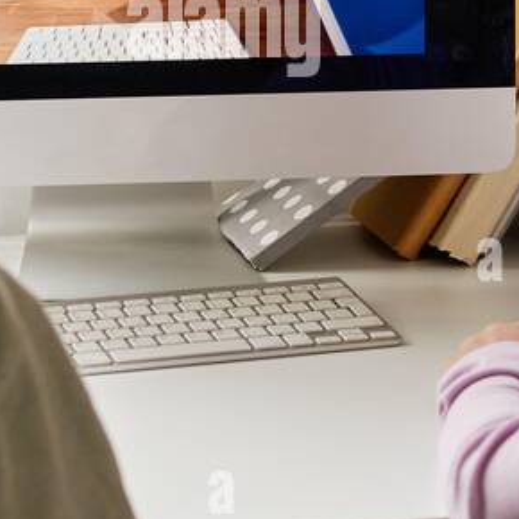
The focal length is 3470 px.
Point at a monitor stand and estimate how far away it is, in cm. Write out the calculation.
Pixel: (127, 240)
Opposite edges: (25, 240), (249, 263)
Size in pixels = sqrt((249 - 25)**2 + (263 - 240)**2) = 225 px
True size ~ 19.3 cm
Distance from the camera = focal length * true size / size in pixels = 3470 * 19.3 / 225 = 297.6 cm
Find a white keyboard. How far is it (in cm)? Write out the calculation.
Pixel: (219, 324)
Opposite edges: (61, 335), (398, 330)
Size in pixels = sqrt((398 - 61)**2 + (335 - 330)**2) = 337 px
True size ~ 26.6 cm
Distance from the camera = focal length * true size / size in pixels = 3470 * 26.6 / 337 = 273.9 cm
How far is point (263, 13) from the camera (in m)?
2.806
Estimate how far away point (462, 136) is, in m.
2.823
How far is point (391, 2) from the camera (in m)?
2.812
